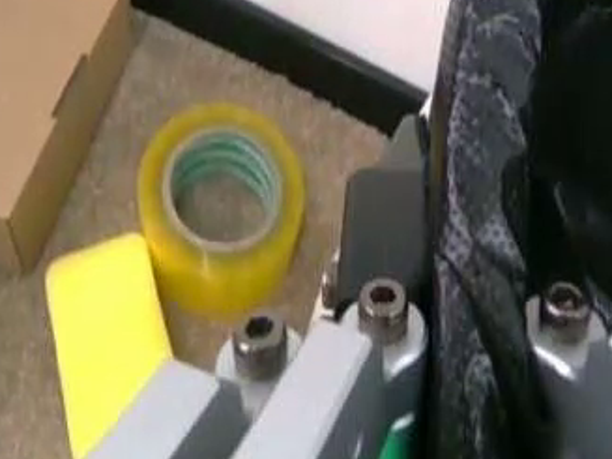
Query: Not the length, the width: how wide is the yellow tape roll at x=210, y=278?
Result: 4.6 in.
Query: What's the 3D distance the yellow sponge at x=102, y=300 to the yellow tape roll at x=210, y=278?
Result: 2.8 in.
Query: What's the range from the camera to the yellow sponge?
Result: 15.7 in.
